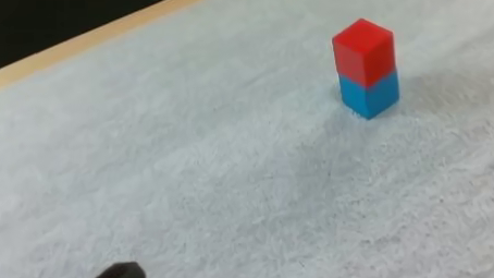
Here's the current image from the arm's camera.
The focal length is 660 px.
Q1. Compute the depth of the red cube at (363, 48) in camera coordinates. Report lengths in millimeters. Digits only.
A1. 565

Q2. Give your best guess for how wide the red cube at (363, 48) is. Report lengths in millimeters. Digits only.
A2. 62

